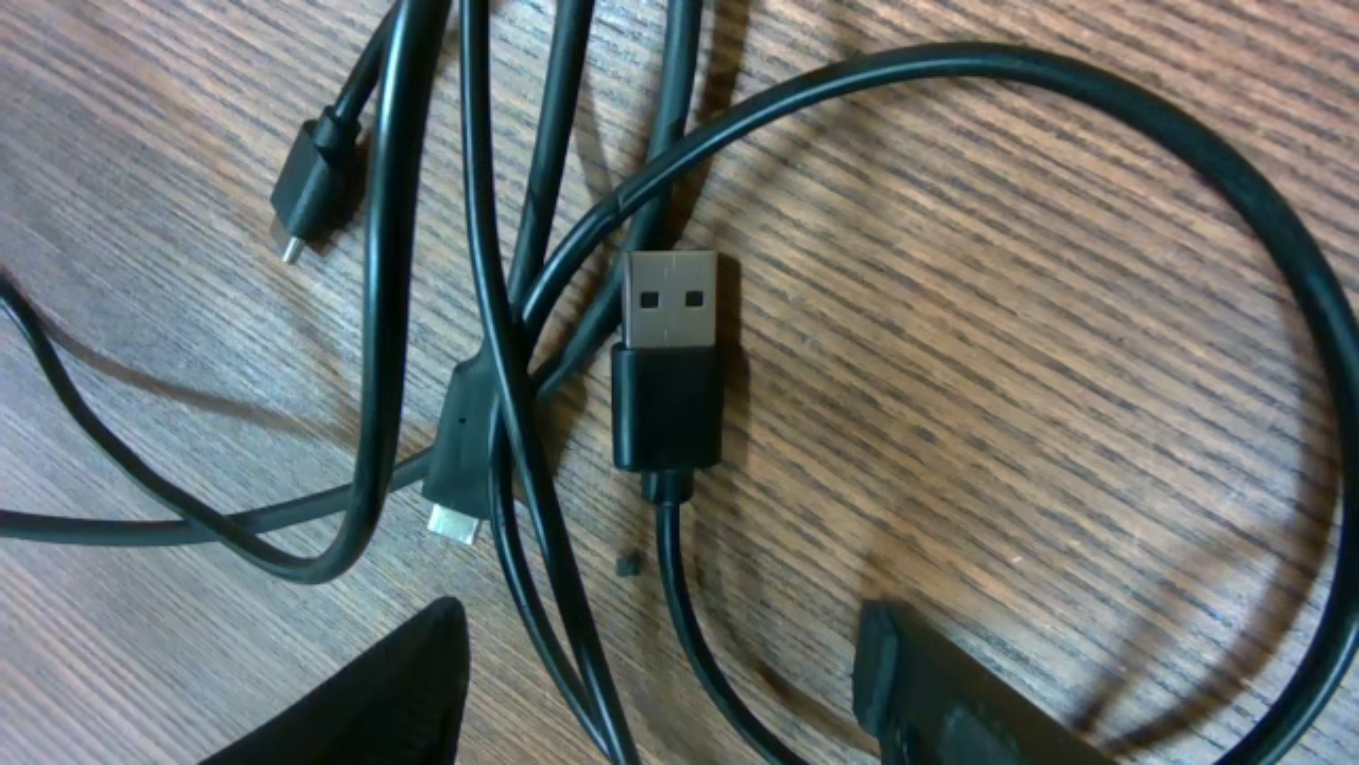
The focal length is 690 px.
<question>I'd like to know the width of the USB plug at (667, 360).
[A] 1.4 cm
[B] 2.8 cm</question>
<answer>A</answer>
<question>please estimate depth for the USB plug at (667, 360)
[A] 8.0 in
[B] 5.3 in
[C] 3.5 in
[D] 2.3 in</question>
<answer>C</answer>
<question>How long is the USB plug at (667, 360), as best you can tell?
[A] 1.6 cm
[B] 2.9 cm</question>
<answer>B</answer>
